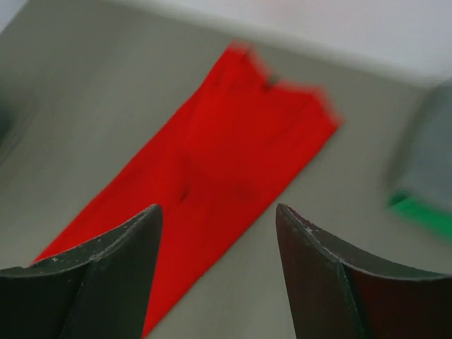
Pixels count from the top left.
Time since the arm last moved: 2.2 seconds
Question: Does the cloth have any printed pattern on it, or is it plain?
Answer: It looks plain, a solid red with no pattern visible.

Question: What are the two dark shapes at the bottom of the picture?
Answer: They appear to be the black fingers of the gripper.

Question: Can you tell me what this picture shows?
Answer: A blurry view past two black gripper fingers shows a piece of red cloth lying on a grey surface, with a dark grey object with a green part at the right.

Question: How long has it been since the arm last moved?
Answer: 2.2 seconds

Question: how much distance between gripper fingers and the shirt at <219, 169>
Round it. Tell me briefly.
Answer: About 27 cm straight-line.

